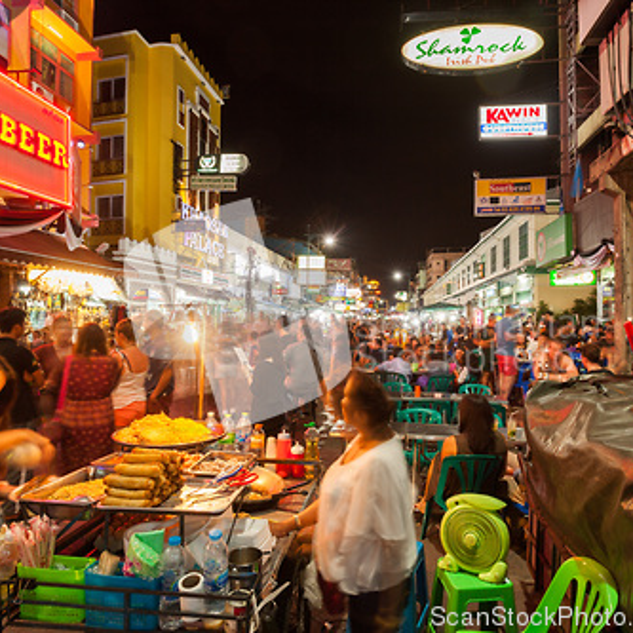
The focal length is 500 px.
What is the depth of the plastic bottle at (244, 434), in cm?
444.9
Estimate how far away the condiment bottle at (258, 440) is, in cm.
438.3
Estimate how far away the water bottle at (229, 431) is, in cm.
431.6
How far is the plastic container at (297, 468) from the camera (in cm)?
430.9
